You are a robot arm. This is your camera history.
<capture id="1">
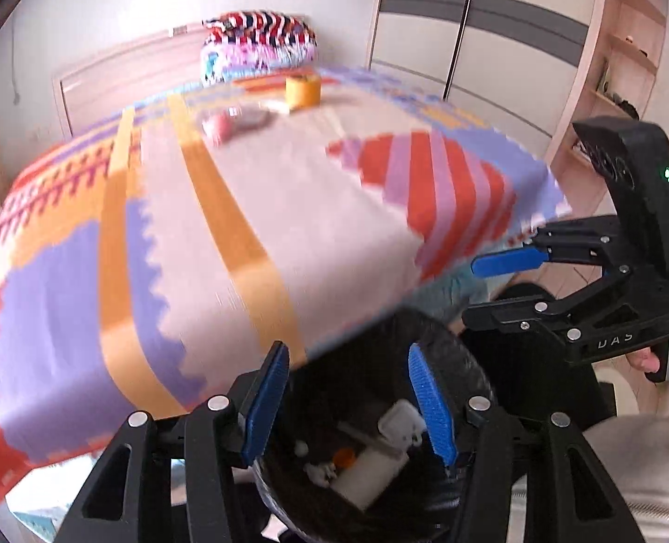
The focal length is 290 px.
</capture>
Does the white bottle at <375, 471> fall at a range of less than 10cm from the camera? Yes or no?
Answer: no
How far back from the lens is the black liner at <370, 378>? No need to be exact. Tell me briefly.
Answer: Roughly 34cm.
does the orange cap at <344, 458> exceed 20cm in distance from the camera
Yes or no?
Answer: yes
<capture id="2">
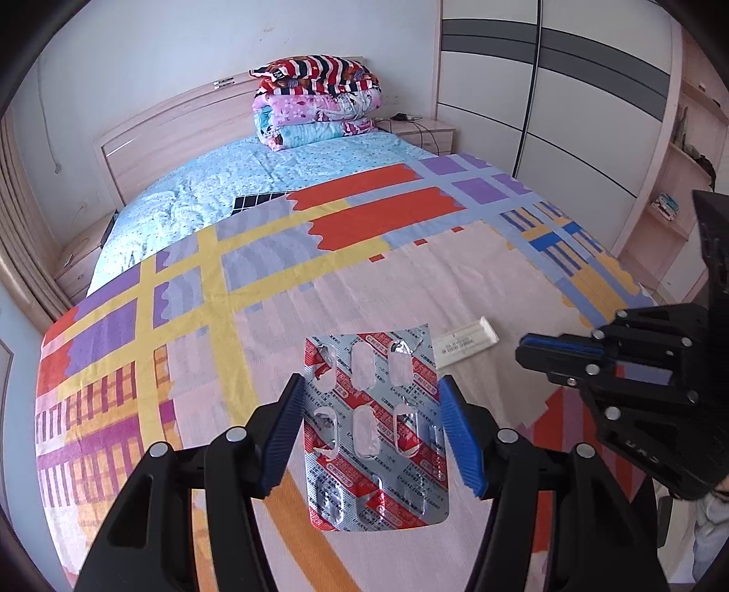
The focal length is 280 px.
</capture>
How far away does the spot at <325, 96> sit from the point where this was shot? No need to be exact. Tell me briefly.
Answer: Roughly 108cm.
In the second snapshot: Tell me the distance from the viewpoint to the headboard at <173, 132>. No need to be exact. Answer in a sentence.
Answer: Its depth is about 107cm.
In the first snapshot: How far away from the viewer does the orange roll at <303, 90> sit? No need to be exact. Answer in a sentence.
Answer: The depth is 31cm.
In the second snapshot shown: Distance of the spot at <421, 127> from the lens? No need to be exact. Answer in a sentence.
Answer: I'd estimate 158cm.
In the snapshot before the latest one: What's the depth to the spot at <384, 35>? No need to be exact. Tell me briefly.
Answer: Approximately 172cm.
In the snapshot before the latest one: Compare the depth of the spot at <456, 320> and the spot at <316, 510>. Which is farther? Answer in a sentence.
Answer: It's the spot at <456, 320>.
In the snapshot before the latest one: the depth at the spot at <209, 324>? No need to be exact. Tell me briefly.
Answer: 14cm or so.
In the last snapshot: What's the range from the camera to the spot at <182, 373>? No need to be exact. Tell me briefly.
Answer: 18cm, roughly.
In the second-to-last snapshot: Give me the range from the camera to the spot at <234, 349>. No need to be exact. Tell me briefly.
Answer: Roughly 15cm from the viewpoint.
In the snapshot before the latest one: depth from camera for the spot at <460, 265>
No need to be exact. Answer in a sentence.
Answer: The spot at <460, 265> sits about 25cm away.
